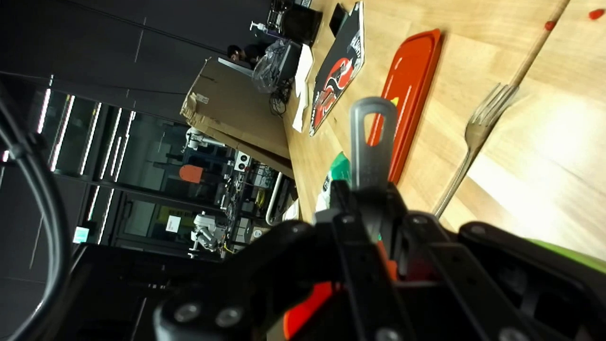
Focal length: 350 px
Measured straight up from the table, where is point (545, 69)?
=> 0 millimeters
